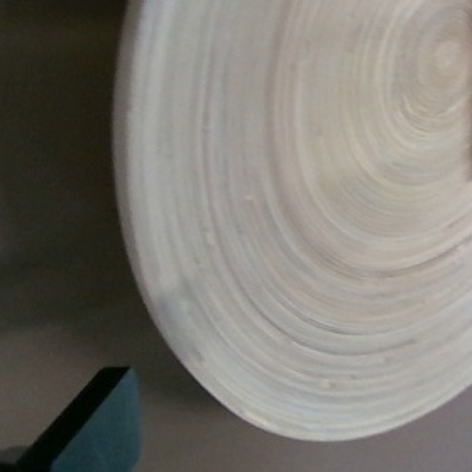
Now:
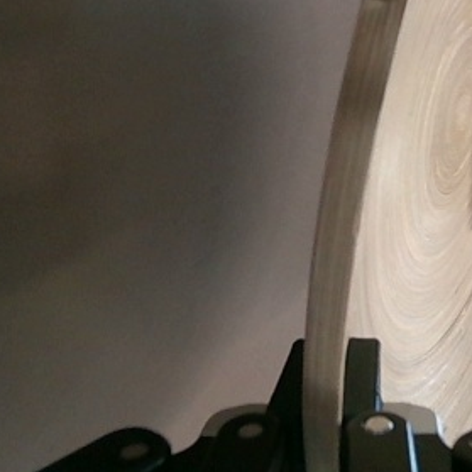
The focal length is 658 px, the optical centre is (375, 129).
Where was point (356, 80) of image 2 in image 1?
moved
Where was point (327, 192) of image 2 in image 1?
moved
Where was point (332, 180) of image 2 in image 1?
moved
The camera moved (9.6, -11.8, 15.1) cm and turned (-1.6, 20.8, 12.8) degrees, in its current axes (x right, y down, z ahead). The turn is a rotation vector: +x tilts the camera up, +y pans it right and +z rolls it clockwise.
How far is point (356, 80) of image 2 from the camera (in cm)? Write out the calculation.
Same point in image 1: it moved, so can't triangulate
Depth by eye ≈ 11.0 cm
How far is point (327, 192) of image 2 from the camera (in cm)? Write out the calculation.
Same point in image 1: it moved, so can't triangulate
Depth by eye ≈ 11.2 cm
